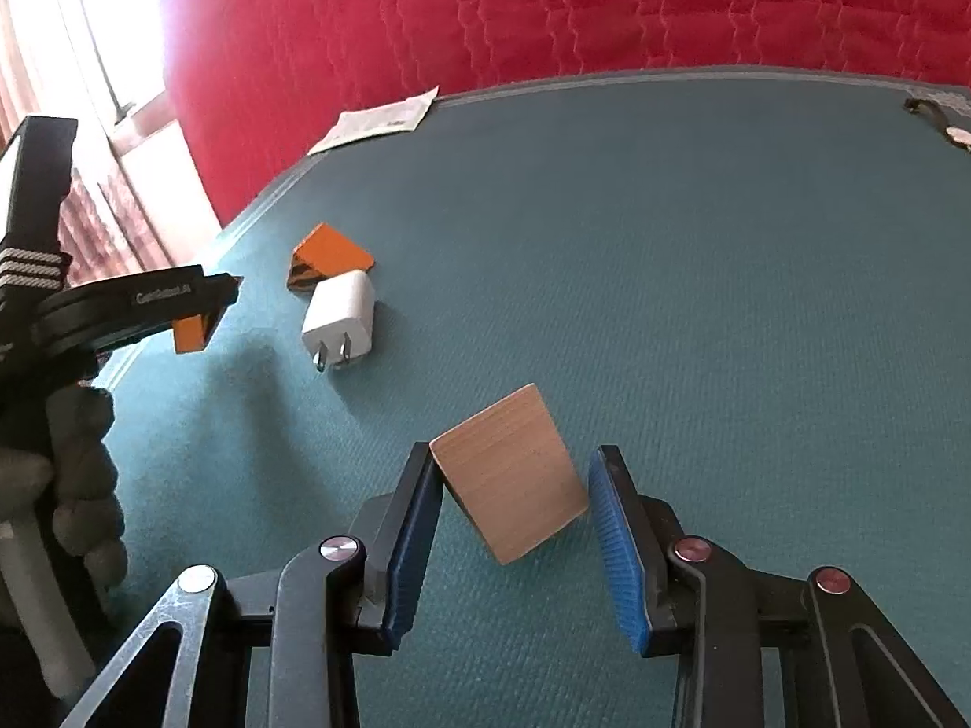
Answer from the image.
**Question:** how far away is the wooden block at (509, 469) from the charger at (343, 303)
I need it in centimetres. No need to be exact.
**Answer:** 13 centimetres

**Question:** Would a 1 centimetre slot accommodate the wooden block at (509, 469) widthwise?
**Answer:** no

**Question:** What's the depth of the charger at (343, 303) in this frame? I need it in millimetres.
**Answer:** 213 millimetres

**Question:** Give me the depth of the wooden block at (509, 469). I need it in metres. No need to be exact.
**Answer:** 0.12 metres

